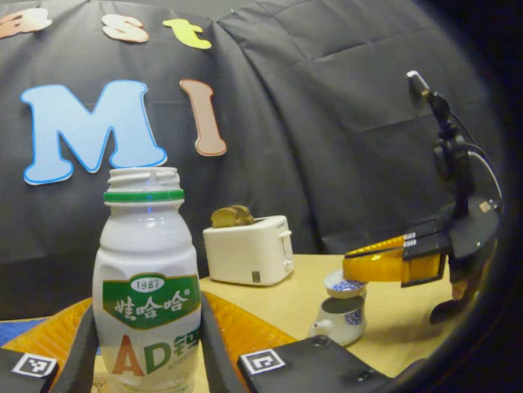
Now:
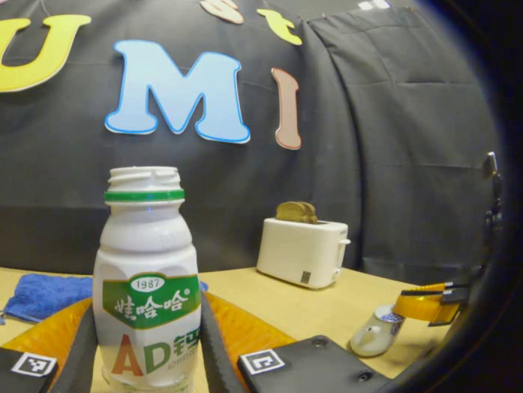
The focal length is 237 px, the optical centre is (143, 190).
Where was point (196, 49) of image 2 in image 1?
[100, 82]
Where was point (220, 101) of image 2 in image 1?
[130, 129]
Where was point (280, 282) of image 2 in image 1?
[235, 286]
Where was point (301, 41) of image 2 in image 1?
[210, 44]
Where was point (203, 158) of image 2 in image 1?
hidden
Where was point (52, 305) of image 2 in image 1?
hidden
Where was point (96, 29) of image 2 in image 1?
[3, 81]
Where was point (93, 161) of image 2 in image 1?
[22, 216]
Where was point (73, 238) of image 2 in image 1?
[24, 288]
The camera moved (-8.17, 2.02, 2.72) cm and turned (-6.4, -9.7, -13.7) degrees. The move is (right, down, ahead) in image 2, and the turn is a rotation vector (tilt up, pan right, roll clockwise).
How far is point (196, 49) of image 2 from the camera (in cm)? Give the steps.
Same point in image 1: (100, 82)
Lens distortion: too large to triangulate
Estimated depth ≈ 54.5 cm
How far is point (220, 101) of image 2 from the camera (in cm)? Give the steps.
Same point in image 1: (130, 129)
Lens distortion: too large to triangulate
Estimated depth ≈ 54.5 cm
